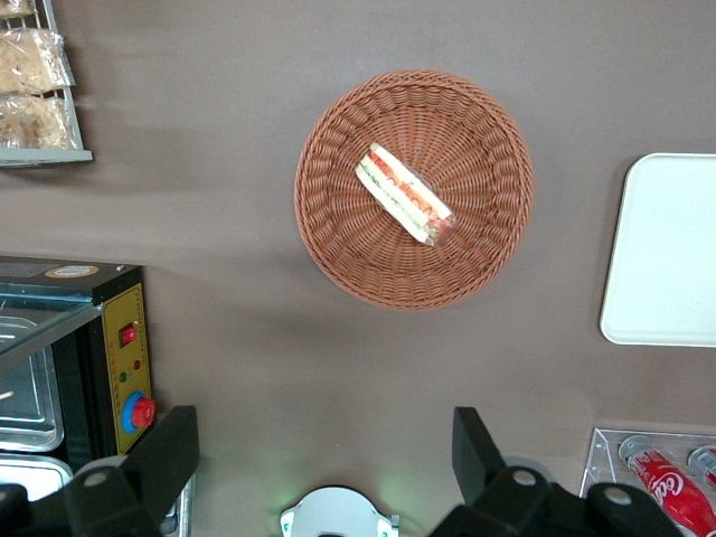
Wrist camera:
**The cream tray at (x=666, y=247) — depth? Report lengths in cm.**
I'd say 59.0 centimeters.

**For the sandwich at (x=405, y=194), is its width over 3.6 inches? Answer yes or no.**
No.

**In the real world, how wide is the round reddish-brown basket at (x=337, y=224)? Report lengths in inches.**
I'd estimate 11.5 inches.

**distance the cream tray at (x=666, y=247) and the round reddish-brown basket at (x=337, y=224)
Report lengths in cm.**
Around 45.1 centimeters, point to point.

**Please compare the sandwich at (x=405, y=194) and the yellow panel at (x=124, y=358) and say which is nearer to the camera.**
The closer one is the sandwich.

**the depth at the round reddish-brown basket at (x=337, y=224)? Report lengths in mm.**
593 millimeters.

